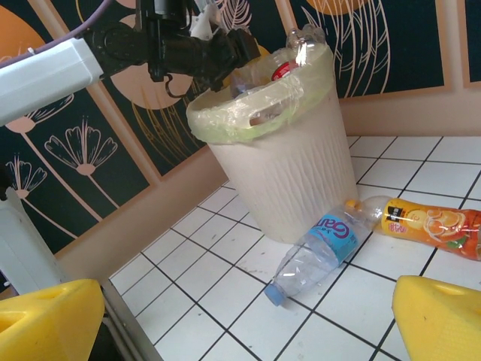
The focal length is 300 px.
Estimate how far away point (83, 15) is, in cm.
71.9
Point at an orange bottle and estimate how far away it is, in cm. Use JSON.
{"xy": [449, 229], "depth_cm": 38.7}
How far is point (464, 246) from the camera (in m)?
0.377
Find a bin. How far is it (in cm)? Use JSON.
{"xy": [288, 165], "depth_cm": 46.6}
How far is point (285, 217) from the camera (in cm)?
53.1
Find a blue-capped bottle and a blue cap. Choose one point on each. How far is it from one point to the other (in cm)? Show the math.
Blue-capped bottle: at (323, 248), depth ≈ 44.6 cm
Blue cap: at (273, 292), depth ≈ 43.9 cm
Offset in the image plane ≈ 10.0 cm
Depth offset = 44.6 − 43.9 = 0.7 cm
Total distance = √(offset in the image plane² + depth offset²) = √(10.0² + 0.7²) = 10.0 cm
